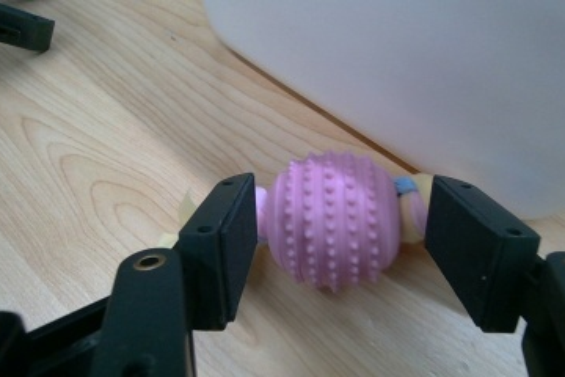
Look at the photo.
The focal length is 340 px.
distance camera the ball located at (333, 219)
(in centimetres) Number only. 12.2
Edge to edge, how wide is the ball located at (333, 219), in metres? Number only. 0.046
